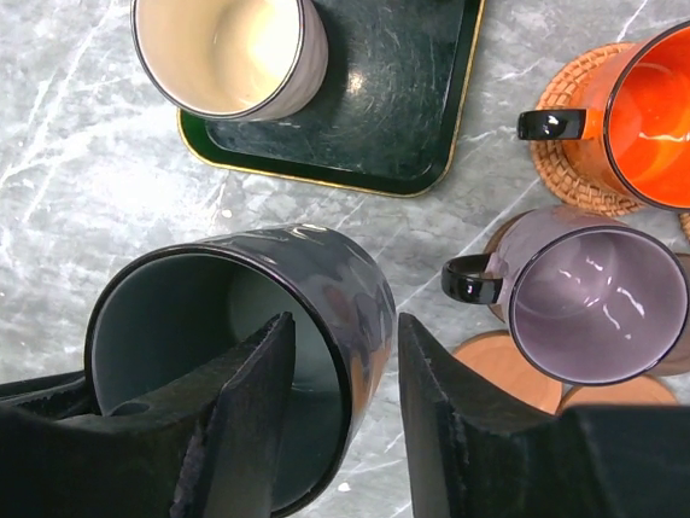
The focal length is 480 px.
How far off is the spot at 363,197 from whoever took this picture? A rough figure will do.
33 cm

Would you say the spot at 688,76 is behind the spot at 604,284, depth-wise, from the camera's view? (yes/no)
no

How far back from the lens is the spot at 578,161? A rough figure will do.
28 cm

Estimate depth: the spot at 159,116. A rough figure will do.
34 cm

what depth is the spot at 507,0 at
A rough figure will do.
29 cm

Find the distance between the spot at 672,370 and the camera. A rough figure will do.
33 cm

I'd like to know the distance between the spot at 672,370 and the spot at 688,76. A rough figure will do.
20 cm

